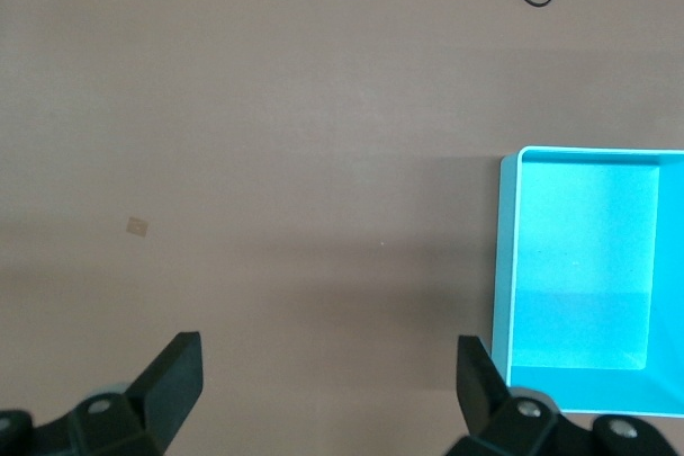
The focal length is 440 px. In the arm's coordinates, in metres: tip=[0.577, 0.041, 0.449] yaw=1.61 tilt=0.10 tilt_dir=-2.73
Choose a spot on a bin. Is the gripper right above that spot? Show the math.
Bin: pixel (506, 255)
Going straight down, the gripper lands at: (364, 223)
Offset right in the picture ≈ 0.184 m
Offset up in the picture ≈ -0.037 m
Picture right, in the arm's axes = (cos(yaw), sin(yaw)) = (cos(1.61), sin(1.61)) = (-0.039, 0.999)
Picture up, in the arm's axes = (-sin(yaw), cos(yaw)) = (-0.999, -0.039)
Move = offset right × picture right + offset up × picture up = 0.184 × (-0.039, 0.999) + (-0.037) × (-0.999, -0.039) = (0.030, 0.185) m
Target = tip + move = (0.577, 0.041) + (0.030, 0.185) = (0.607, 0.226) m
Length of the move = √(0.030² + 0.185²) = 0.187 m
Lined up (within 0.02 m)? 0.187 ≥ 0.02, so no
